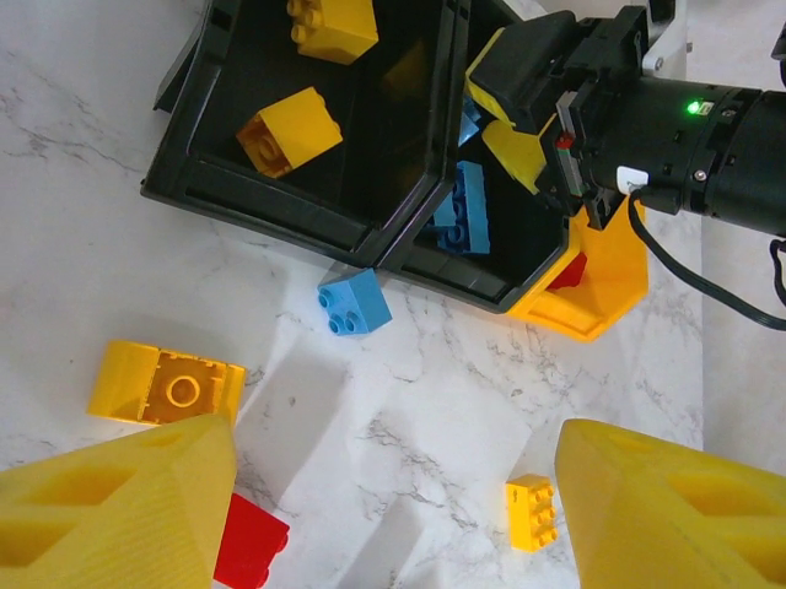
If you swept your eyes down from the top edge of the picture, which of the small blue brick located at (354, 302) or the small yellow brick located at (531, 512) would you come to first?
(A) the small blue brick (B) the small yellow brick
(A)

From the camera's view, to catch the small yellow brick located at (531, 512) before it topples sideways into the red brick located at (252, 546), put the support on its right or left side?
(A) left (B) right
(A)

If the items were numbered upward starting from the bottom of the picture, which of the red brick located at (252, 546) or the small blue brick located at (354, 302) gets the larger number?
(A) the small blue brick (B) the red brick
(A)

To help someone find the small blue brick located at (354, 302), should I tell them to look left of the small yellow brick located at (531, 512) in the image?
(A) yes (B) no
(A)

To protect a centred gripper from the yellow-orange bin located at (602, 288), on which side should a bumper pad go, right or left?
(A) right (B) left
(A)

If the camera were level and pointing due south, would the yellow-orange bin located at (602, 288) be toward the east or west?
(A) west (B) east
(A)

